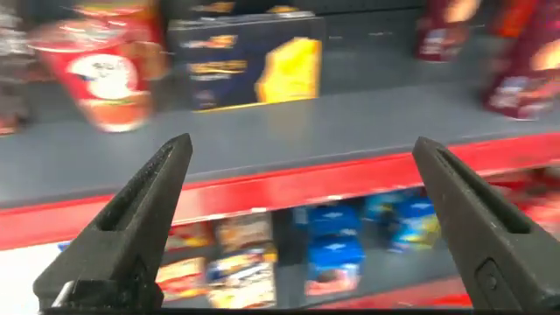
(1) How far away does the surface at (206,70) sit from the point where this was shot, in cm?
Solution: 32.5
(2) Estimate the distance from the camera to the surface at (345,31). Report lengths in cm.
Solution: 50.8
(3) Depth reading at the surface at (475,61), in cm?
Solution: 48.2
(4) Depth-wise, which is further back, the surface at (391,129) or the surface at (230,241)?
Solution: surface at (230,241)
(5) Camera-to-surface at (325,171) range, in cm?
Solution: 29.6
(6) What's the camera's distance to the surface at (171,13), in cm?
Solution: 43.1
